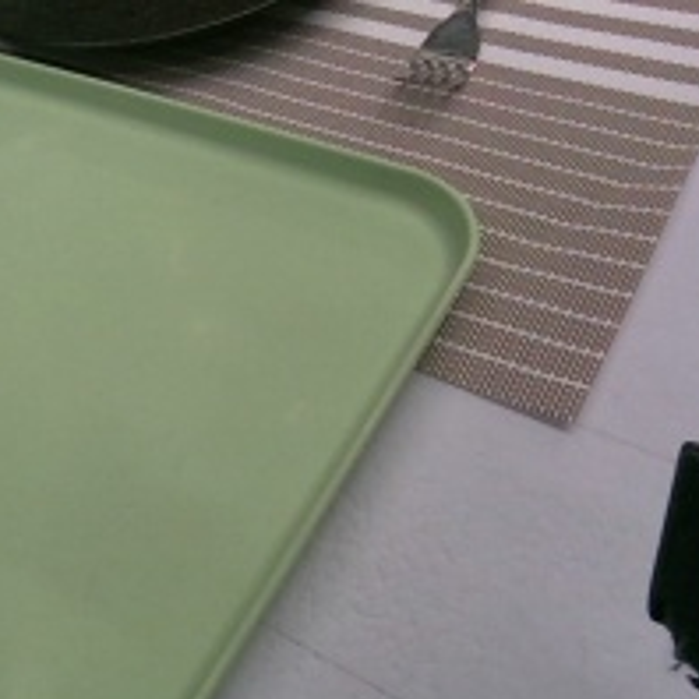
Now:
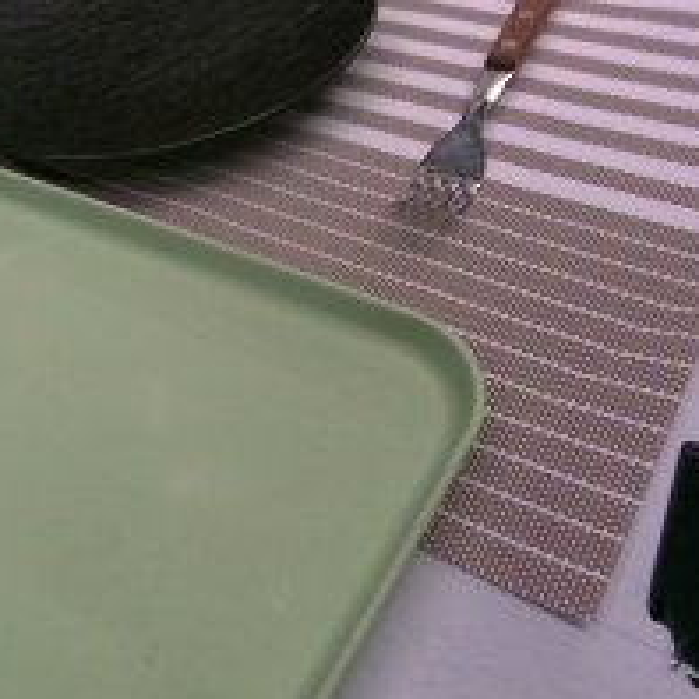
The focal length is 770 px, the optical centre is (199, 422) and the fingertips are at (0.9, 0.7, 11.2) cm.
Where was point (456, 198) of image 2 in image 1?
[453, 76]
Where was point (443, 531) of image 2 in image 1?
[440, 356]
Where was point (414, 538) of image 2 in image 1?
[411, 362]
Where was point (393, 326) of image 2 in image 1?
[395, 185]
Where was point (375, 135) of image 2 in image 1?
[376, 26]
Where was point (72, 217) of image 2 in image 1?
[87, 101]
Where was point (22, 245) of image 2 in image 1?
[42, 131]
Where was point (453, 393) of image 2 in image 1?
[450, 241]
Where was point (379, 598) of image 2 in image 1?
[382, 405]
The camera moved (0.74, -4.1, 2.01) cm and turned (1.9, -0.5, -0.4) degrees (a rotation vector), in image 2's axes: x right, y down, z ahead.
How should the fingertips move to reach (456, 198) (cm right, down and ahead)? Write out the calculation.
Match in image 1: (453, 76)
Lens distortion: small
With the camera's turn undone = (453, 76) rotated by (-1.9, 0.5, 0.4) degrees = (459, 107)
Shift in y = 107 − 198 = -91 px
Pixels from centre = 107 − 422 = -315 px
Depth = (focal length × move down − pixels from centre × move ahead) ÷ shift = (770 × (-4.1) − (-315) × 2.01) ÷ (-91) = (-3157 − (-633.15)) ÷ (-91) = -2523.85 ÷ (-91) = 27.7 cm
Right of the camera = (x − centre x) × depth ÷ focal length = (456 − 199) × 27.7 ÷ 770 = 9.2 cm
Down from the camera = (y − centre y) × depth ÷ focal length = (198 − 422) × 27.7 ÷ 770 = -8.1 cm
From the fingertips = (right, down, depth) − fingertips = (9.2, -8.1, 27.7) − (0.9, 0.7, 11.2) = (8.3, -8.8, 16.5) cm
Between the fingers? no
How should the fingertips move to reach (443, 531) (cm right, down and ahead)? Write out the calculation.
Match in image 1: (440, 356)
Lens distortion: small
With the camera's turn undone = (440, 356) rotated by (-1.9, 0.5, 0.4) degrees = (447, 383)
Shift in y = 383 − 531 = -148 px
Pixels from centre = 383 − 422 = -39 px
Depth = (focal length × move down − pixels from centre × move ahead) ÷ shift = (770 × (-4.1) − (-39) × 2.01) ÷ (-148) = (-3157 − (-78.39)) ÷ (-148) = -3078.61 ÷ (-148) = 20.8 cm
Right of the camera = (x − centre x) × depth ÷ focal length = (443 − 199) × 20.8 ÷ 770 = 6.6 cm
Down from the camera = (y − centre y) × depth ÷ focal length = (531 − 422) × 20.8 ÷ 770 = 2.9 cm
From the fingertips = (right, down, depth) − fingertips = (6.6, 2.9, 20.8) − (0.9, 0.7, 11.2) = (5.7, 2.2, 9.6) cm
Between the fingers? no
